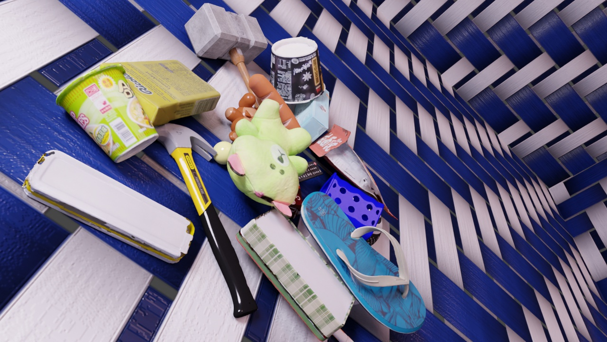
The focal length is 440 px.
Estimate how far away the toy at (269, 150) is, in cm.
73.9
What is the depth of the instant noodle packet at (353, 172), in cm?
96.9
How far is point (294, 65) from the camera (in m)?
0.946
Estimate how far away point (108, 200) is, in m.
0.532
